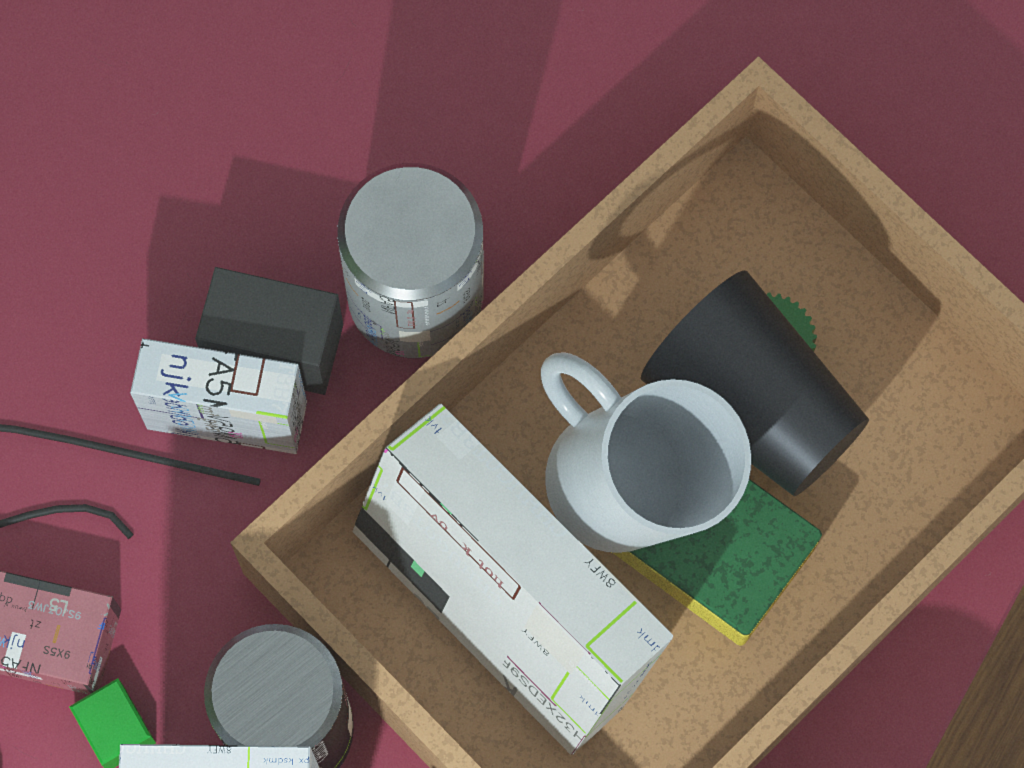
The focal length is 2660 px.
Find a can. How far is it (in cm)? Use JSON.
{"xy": [279, 694], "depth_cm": 126.9}
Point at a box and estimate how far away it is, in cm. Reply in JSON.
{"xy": [508, 579], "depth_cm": 130.4}
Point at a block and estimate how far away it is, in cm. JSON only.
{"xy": [273, 323], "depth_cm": 139.0}
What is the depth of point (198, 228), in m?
1.464
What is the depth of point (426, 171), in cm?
135.7
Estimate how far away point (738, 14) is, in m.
1.502
